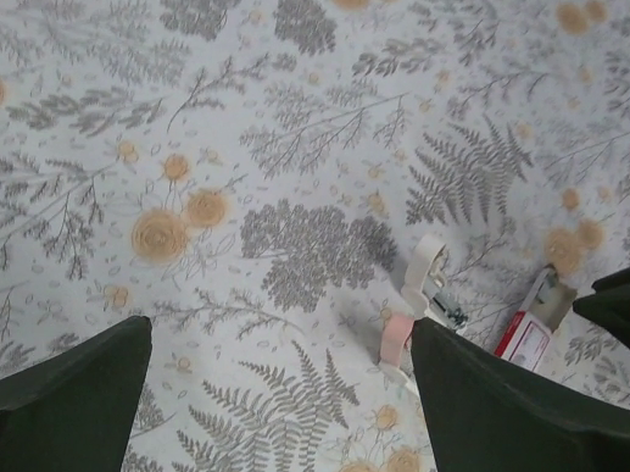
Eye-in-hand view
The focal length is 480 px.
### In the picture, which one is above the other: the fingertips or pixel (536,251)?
pixel (536,251)

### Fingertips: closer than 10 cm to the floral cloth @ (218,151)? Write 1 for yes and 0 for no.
0

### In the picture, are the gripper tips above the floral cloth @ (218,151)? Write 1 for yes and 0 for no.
0

